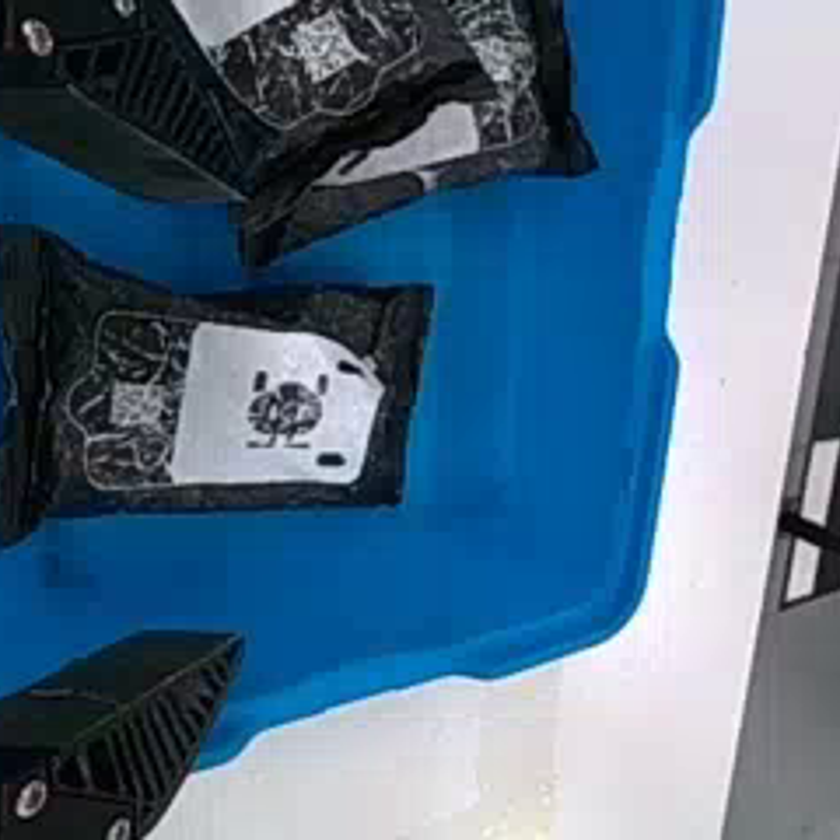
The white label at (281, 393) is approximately 62 millimetres in width.
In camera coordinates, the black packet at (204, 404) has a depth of 234 millimetres.
